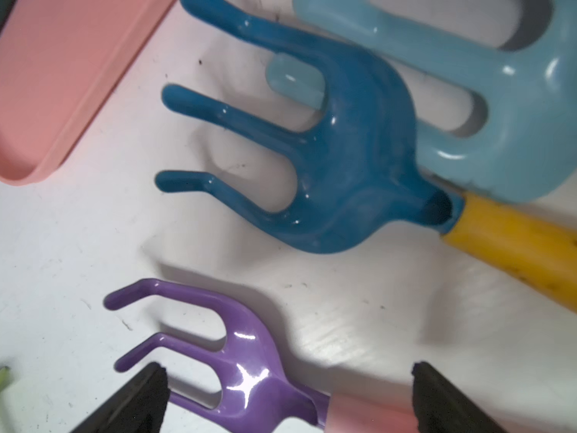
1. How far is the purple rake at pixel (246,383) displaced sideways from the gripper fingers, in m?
0.020 m left
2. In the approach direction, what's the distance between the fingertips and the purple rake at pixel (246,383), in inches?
about 0.9 in
